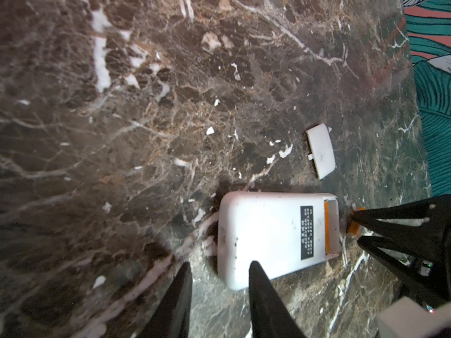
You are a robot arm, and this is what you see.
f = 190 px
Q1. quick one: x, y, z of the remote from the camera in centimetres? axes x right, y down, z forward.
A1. [3.7, 4.6, 12.6]

